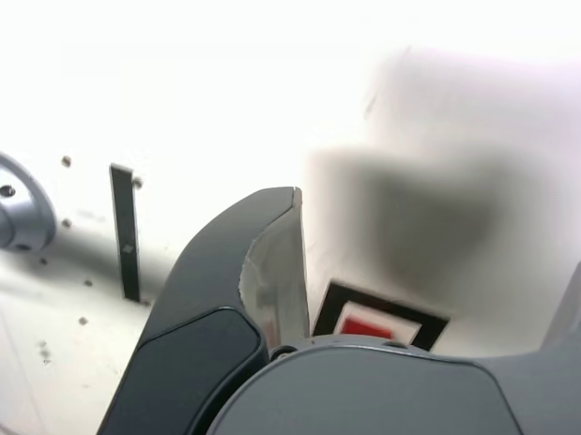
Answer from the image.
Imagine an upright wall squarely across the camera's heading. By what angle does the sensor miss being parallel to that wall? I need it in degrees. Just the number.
57
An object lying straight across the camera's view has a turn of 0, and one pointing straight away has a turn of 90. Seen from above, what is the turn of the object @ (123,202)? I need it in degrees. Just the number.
80
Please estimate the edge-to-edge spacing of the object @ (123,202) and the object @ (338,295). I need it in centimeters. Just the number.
17.1
